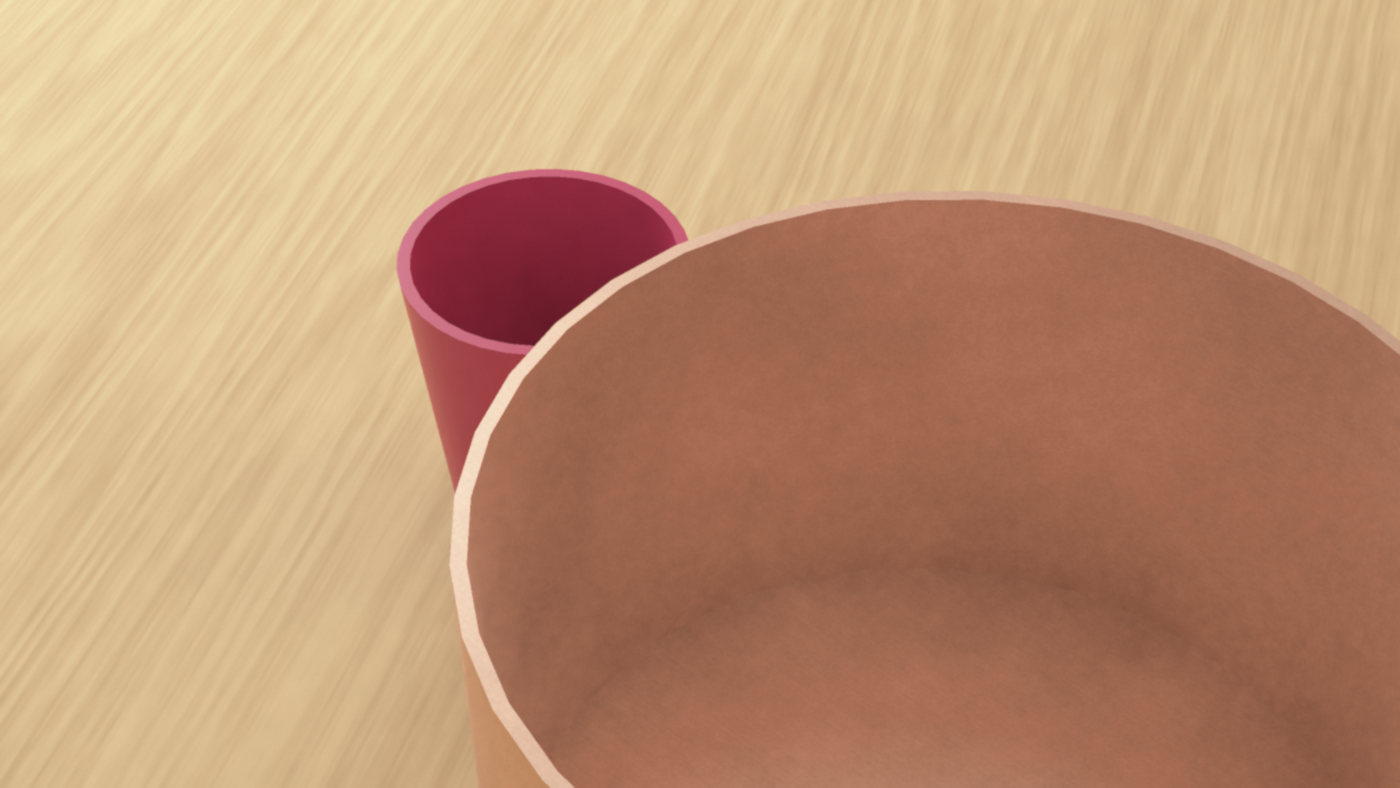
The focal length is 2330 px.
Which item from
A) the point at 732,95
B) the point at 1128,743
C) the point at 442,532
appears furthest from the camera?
the point at 732,95

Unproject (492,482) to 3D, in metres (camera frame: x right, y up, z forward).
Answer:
(-0.040, -0.017, 0.448)

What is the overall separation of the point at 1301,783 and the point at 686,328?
0.17 meters

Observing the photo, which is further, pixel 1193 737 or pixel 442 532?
pixel 442 532

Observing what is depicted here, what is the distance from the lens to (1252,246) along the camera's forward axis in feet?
2.20

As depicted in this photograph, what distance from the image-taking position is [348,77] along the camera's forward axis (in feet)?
2.39

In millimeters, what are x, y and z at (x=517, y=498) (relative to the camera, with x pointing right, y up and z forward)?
(-36, -21, 466)

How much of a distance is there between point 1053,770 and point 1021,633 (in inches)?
1.62

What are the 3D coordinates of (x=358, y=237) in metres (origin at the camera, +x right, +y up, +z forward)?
(-0.098, 0.045, 0.669)

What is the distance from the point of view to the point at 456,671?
0.55 m

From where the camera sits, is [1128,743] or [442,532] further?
[442,532]

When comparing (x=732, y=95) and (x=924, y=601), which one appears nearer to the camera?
(x=924, y=601)

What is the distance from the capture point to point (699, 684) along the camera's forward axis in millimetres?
542

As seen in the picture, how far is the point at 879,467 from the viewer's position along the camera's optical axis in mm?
548

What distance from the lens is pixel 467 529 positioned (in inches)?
16.67

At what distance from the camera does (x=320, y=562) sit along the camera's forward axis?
0.57 metres

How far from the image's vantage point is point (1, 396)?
0.62 m

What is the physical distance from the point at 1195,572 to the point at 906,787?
0.09m

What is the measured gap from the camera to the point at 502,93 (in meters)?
0.72

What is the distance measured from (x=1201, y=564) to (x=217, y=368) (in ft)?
0.87

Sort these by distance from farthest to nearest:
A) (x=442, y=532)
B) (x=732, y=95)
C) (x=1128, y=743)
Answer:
(x=732, y=95)
(x=442, y=532)
(x=1128, y=743)

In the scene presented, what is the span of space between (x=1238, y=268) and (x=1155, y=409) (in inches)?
1.82

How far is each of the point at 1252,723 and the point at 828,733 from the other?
9.8cm
